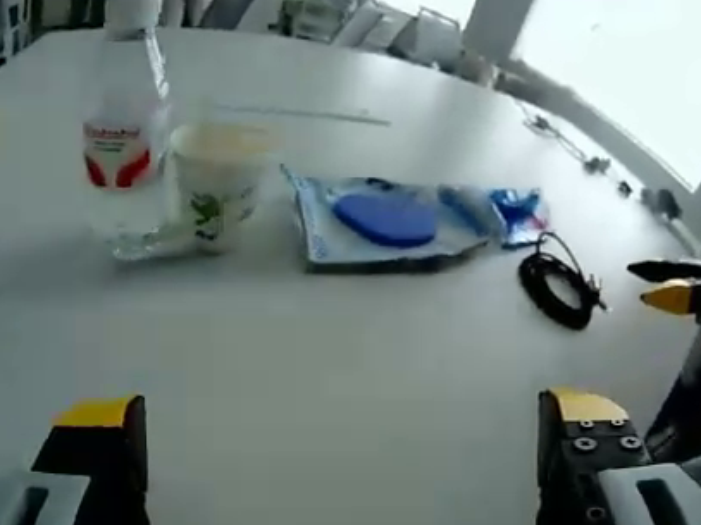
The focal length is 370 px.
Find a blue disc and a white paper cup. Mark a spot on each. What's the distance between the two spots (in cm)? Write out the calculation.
Blue disc: at (402, 222), depth ≈ 34.1 cm
White paper cup: at (224, 176), depth ≈ 21.6 cm
Gap in the image plane ≈ 13.4 cm
Depth gap = 34.1 - 21.6 = 12.5 cm
Distance = √(gap in the image plane² + depth gap²) = √(13.4² + 12.5²) = 18.3 cm
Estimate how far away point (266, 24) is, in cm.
287.7
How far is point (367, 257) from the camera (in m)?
0.29
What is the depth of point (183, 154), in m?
0.21
